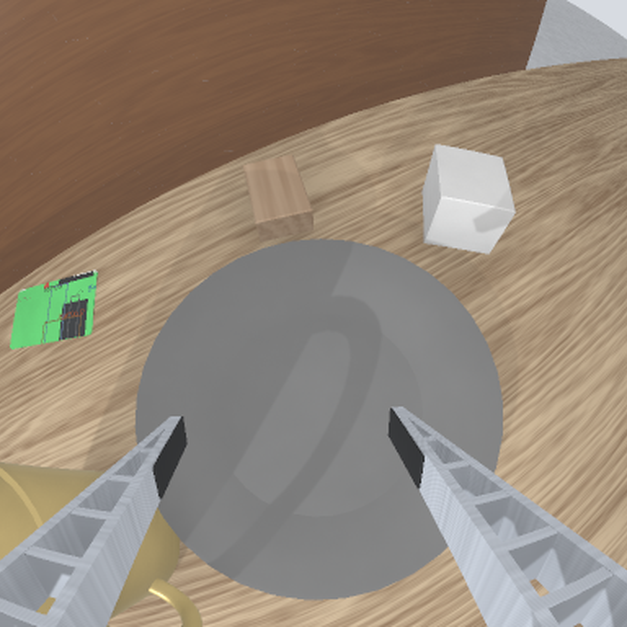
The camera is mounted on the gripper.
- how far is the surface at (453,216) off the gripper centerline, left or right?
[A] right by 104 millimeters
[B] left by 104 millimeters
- A
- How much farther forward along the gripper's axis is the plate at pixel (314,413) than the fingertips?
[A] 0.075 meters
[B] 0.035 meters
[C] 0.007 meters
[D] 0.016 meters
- A
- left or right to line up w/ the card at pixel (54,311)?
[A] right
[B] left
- B
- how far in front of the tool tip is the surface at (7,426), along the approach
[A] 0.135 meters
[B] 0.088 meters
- B
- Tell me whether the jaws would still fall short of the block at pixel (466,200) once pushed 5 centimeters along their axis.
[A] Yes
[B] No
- A
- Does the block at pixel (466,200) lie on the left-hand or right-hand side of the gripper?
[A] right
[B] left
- A
